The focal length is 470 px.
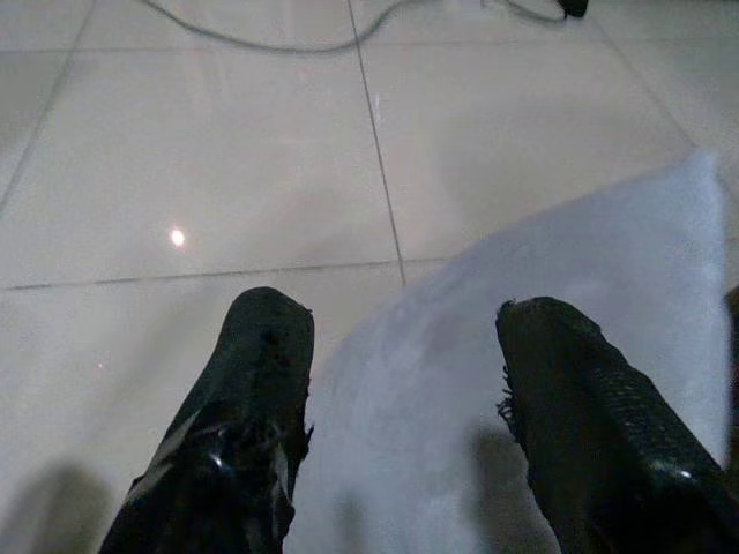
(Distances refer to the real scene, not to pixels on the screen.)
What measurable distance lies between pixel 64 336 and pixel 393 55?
746mm

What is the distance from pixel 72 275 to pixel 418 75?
67.2 centimetres

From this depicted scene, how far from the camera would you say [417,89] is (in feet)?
2.831

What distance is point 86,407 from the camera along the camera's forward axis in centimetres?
50.9

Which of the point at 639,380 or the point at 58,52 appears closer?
the point at 639,380

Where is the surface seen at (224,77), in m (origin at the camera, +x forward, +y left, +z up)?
(0.865, 0.269, 0.359)

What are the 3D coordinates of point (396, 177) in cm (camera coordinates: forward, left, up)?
(74.2, -4.2, 15.0)

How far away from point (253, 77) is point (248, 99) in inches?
2.49

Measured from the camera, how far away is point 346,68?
0.893 metres

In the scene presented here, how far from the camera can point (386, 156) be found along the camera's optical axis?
76.7 cm

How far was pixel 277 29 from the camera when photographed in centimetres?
96.7

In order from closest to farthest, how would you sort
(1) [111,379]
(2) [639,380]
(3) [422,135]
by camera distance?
(2) [639,380] → (1) [111,379] → (3) [422,135]

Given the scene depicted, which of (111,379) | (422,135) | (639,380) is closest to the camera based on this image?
(639,380)

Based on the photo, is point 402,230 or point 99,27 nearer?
point 402,230

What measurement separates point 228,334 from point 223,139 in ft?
2.513

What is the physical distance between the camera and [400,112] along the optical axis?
2.711 feet

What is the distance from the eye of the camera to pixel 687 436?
6.2cm

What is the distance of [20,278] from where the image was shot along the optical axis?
0.610 metres

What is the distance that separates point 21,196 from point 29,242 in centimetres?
10.4

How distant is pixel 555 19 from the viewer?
3.418ft

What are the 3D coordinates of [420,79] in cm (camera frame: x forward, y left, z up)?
(88.2, -9.6, 36.4)

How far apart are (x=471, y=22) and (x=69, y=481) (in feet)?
3.494

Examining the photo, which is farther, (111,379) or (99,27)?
(99,27)
